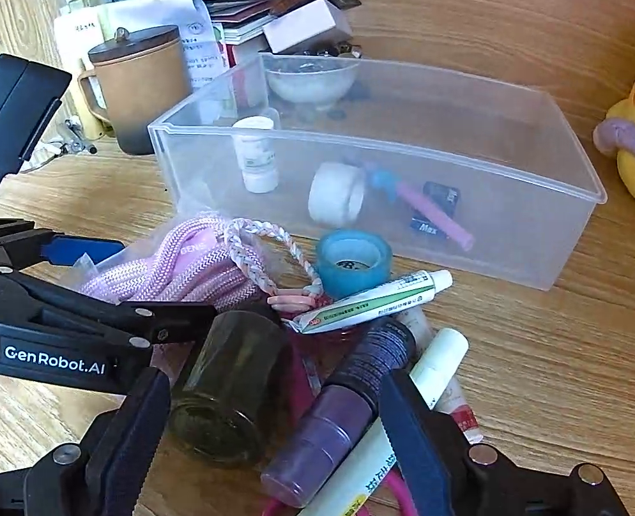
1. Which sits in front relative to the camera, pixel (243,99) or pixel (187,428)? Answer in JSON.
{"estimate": "pixel (187,428)"}
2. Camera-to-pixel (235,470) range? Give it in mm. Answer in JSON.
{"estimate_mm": 144}
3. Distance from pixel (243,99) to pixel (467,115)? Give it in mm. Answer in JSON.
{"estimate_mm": 188}
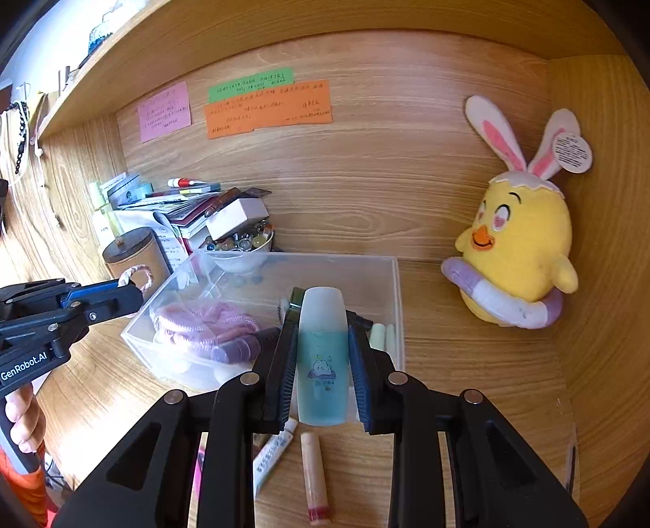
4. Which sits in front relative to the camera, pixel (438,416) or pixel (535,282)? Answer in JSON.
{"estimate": "pixel (438,416)"}
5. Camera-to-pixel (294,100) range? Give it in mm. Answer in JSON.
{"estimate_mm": 288}
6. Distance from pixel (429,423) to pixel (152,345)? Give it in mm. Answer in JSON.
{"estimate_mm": 220}
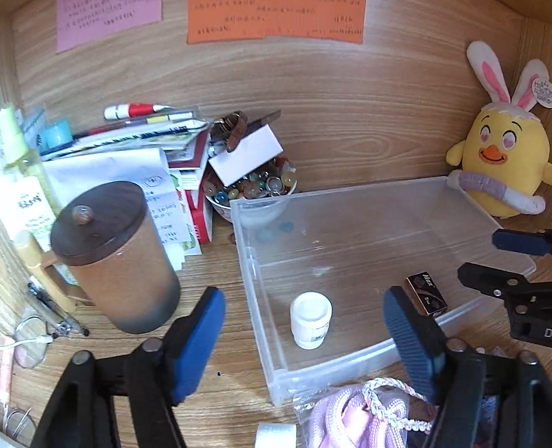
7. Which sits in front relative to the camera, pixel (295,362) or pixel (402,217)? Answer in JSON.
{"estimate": "pixel (295,362)"}
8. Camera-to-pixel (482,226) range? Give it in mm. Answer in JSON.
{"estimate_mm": 230}
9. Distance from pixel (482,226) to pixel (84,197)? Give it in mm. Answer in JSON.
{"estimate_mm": 389}
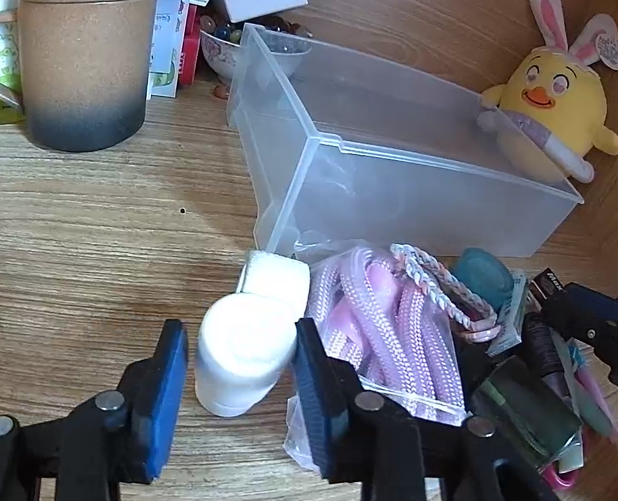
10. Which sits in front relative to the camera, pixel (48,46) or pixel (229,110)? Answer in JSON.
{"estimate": "pixel (48,46)"}
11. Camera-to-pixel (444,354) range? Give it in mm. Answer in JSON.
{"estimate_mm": 161}
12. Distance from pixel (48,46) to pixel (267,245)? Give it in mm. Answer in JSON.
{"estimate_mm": 160}
